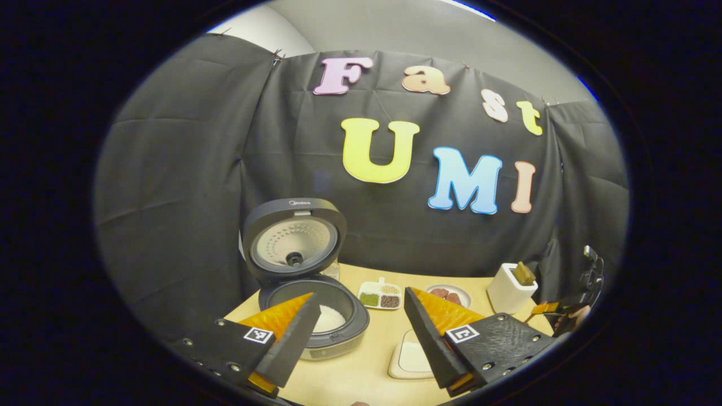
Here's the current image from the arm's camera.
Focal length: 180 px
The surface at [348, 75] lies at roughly 28.3 inches from the camera.
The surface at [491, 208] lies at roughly 30.5 inches from the camera.
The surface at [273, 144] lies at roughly 31.5 inches from the camera.
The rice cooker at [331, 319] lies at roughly 16.9 inches from the camera.
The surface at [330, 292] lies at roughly 18.3 inches from the camera.
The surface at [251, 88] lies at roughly 26.3 inches from the camera.
